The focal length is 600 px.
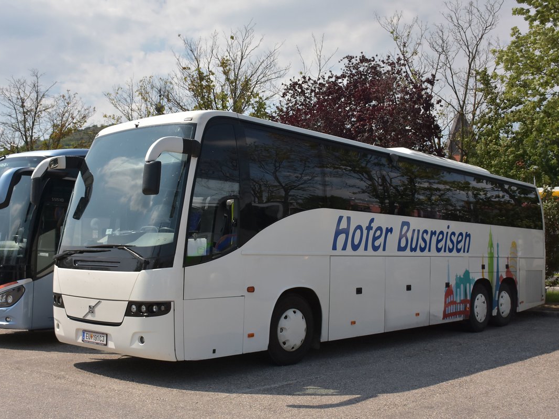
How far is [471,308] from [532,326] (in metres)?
2.22

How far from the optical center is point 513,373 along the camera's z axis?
843 centimetres

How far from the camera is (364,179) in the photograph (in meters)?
10.3

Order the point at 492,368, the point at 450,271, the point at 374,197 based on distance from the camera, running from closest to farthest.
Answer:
the point at 492,368 → the point at 374,197 → the point at 450,271

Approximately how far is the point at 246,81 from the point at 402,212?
12129mm

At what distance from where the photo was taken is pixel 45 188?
10346 mm

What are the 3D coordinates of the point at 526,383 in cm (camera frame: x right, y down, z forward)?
(315, 223, 775)

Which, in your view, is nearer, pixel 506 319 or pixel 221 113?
pixel 221 113

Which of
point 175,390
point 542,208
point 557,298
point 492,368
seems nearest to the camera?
point 175,390

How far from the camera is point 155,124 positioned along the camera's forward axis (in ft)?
26.3

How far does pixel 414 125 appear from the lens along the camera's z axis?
21446 millimetres

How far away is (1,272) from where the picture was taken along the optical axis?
9933 mm

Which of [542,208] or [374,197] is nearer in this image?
[374,197]

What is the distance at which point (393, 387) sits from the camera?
736cm

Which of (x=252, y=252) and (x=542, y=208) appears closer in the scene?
(x=252, y=252)

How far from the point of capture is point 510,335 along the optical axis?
41.9ft

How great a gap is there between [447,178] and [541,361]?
14.5ft

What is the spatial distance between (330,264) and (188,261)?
2919mm

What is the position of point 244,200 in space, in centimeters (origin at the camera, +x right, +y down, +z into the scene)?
(-46, -12, 799)

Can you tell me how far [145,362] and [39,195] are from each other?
296 cm

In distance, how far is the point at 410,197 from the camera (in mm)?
11357

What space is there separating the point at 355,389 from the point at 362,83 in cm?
1902

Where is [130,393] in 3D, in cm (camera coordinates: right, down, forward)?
(-168, 207, 680)
